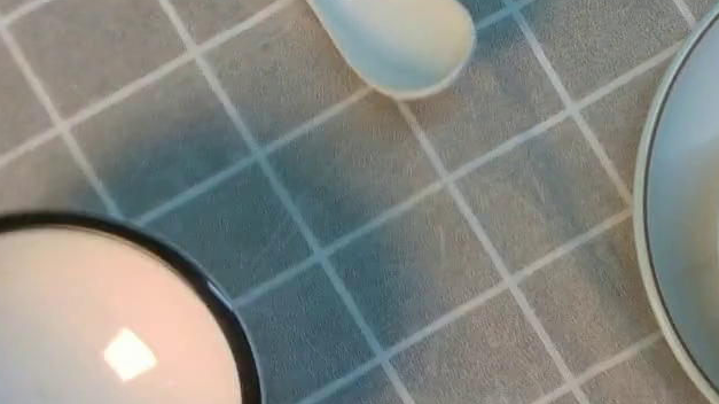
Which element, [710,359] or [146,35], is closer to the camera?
[710,359]

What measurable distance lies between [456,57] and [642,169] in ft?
0.215

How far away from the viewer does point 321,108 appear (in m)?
0.332

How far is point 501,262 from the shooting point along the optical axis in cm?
32.4

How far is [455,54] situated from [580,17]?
4.7 cm

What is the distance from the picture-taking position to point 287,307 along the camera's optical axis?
1.082ft

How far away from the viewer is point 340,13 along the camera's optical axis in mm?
325

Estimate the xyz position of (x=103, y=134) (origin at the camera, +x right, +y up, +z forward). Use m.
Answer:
(-0.078, 0.021, 0.337)

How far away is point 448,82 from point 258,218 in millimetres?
75

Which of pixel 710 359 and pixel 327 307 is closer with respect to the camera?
pixel 710 359

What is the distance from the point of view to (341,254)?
1.081 ft

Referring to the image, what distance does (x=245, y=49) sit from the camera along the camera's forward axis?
13.19 inches

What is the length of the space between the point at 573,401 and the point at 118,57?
178 millimetres

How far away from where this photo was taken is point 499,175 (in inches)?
12.82

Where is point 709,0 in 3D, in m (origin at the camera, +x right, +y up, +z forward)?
(0.112, 0.065, 0.323)

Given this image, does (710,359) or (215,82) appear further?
(215,82)

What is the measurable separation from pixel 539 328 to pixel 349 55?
0.340ft

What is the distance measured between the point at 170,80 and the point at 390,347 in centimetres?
10.8

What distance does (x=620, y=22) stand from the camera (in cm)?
32.5

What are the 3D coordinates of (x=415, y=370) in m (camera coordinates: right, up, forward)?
(0.017, -0.053, 0.326)

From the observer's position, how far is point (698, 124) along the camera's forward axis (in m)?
0.305
